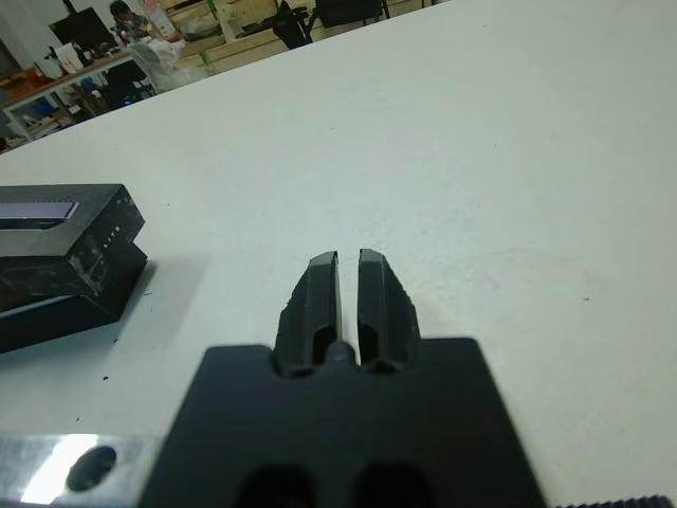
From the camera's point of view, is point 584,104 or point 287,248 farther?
point 584,104

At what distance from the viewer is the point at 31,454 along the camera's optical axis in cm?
11.8

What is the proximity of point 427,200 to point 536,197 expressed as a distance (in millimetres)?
50

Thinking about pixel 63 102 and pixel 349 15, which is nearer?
pixel 349 15

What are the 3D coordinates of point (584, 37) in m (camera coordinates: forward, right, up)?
(0.270, 0.208, 0.207)

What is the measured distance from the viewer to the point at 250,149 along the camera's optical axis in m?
0.279

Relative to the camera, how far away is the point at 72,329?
0.515ft

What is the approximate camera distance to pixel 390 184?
0.185 metres

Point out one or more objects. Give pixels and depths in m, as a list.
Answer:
- lid (62, 227): 0.144 m
- box (74, 311): 0.150 m

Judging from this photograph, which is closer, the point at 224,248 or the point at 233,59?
the point at 224,248

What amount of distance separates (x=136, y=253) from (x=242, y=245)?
0.198ft

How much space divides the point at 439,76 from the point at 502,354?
27.9 cm

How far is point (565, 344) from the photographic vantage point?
0.321 feet

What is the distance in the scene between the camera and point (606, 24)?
281mm

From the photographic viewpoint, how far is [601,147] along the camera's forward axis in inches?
6.30

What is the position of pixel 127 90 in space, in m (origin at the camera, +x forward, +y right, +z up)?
(3.319, -2.381, 1.938)

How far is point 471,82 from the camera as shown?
260 millimetres

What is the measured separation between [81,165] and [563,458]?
0.529 m
